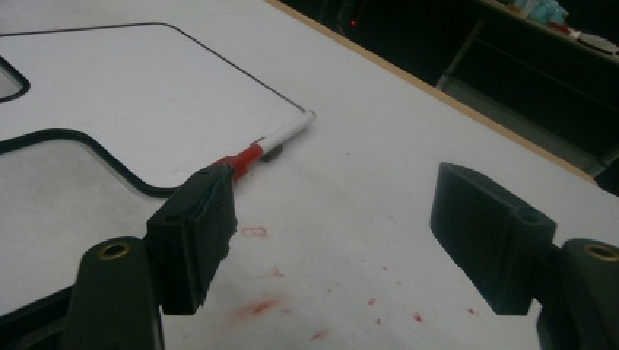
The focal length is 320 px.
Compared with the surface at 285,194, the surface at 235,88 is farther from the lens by 7.2 cm.
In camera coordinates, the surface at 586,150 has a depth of 128.2 cm.
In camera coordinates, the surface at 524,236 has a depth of 6.8 cm.
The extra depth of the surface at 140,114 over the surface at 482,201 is 14.0 cm.
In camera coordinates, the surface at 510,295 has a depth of 7.2 cm.
